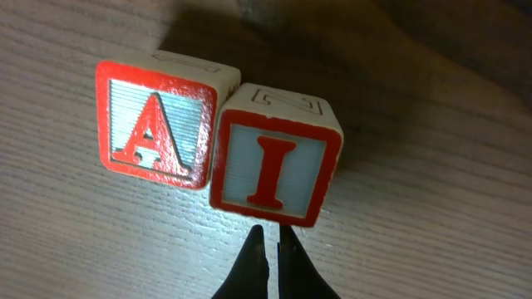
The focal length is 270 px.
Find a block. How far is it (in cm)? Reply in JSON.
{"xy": [163, 90], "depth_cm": 6.2}
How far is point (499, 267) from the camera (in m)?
0.108
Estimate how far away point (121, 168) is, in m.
0.071
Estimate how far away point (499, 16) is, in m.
0.075
